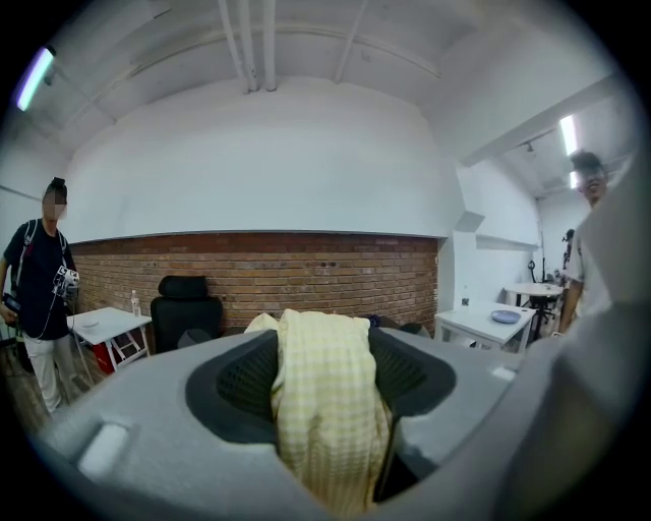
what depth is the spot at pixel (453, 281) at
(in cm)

113.5

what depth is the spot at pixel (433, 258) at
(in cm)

130.2

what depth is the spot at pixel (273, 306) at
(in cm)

104.3

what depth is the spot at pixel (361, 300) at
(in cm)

116.2

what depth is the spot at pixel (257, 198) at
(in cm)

92.0

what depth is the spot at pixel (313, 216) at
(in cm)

98.3

